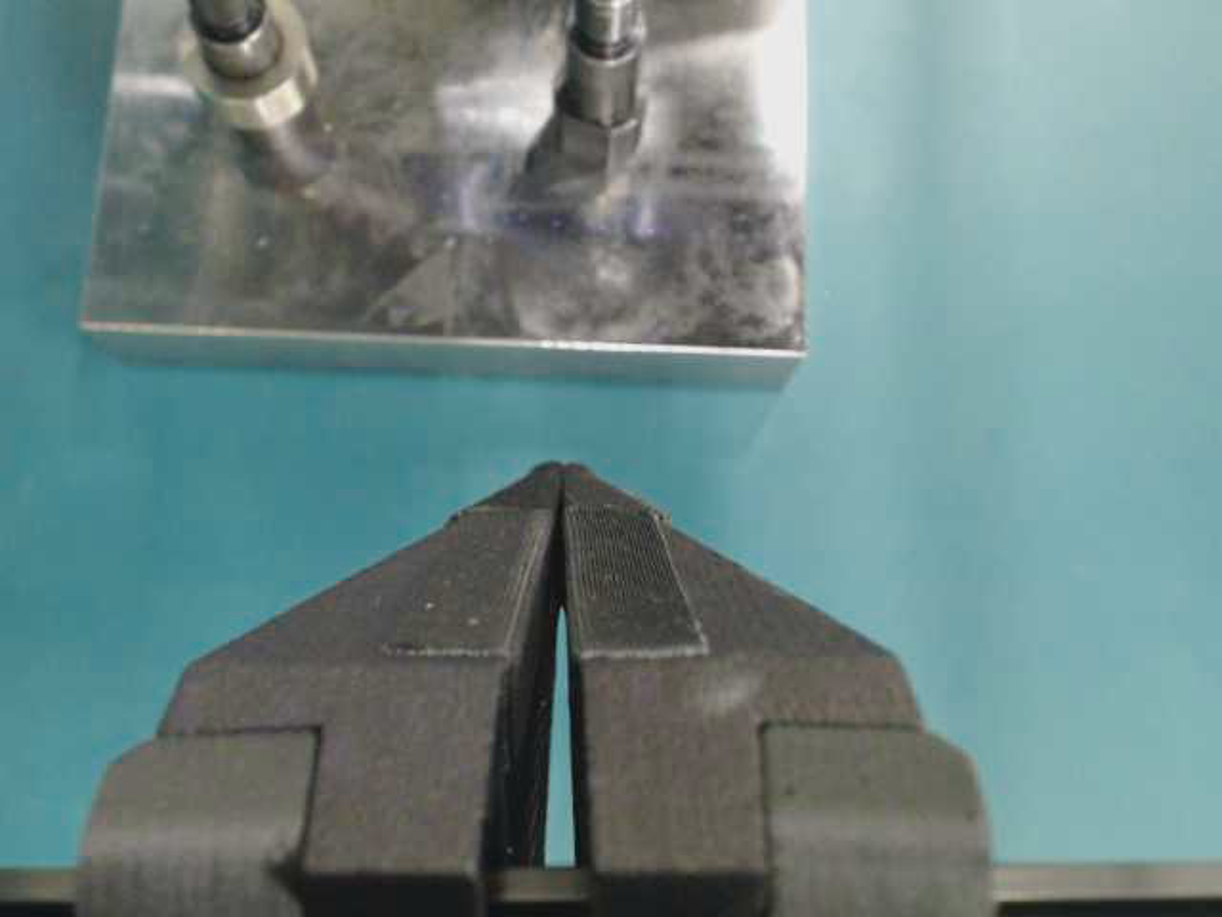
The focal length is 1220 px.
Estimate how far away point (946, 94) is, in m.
0.278
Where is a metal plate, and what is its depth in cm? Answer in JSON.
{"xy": [417, 258], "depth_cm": 24.4}
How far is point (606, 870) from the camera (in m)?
0.071
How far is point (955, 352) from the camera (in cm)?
26.4
